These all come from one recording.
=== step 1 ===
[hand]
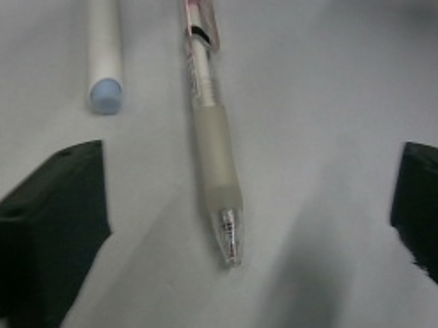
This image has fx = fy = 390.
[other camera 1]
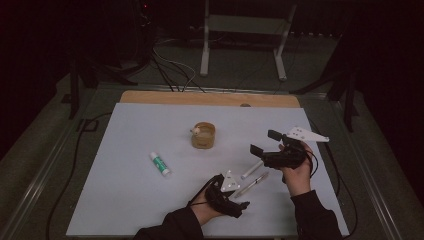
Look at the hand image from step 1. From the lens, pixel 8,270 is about 2.5 inches away.
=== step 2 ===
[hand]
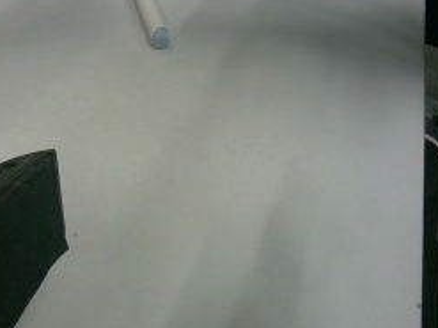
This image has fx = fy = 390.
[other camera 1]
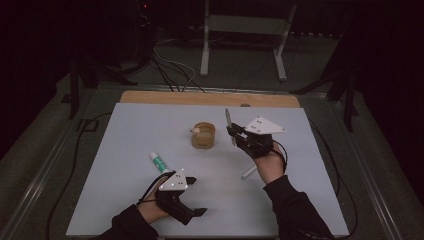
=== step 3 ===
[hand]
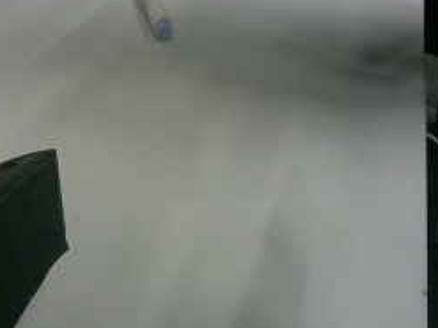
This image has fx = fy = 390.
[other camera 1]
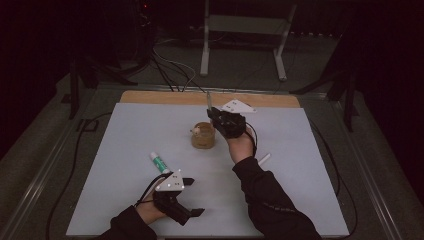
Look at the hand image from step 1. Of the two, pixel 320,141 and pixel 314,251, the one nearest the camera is pixel 314,251.
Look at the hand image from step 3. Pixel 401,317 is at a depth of 6.2 inches.
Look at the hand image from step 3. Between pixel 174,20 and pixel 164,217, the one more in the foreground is pixel 164,217.
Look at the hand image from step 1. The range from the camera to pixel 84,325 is 4.1 inches.
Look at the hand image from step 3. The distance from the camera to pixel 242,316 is 5.8 inches.
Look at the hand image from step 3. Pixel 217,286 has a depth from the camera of 6.0 inches.
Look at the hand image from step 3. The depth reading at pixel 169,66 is 9.0 inches.
